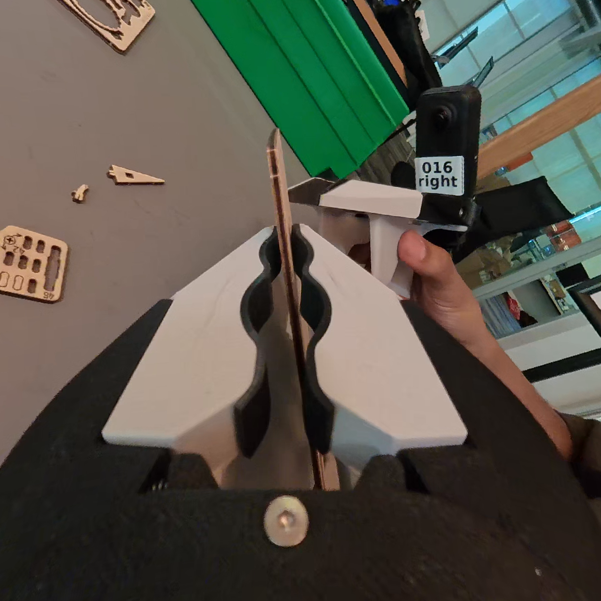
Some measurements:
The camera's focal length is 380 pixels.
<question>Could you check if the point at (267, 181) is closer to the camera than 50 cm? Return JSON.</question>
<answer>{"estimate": true}</answer>
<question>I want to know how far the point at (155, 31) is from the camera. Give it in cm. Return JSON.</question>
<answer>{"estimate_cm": 27.8}</answer>
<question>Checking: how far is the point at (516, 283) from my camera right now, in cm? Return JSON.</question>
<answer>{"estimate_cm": 353.7}</answer>
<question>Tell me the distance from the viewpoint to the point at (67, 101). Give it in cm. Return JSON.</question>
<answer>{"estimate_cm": 18.8}</answer>
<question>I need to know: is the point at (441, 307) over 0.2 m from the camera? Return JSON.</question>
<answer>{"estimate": true}</answer>
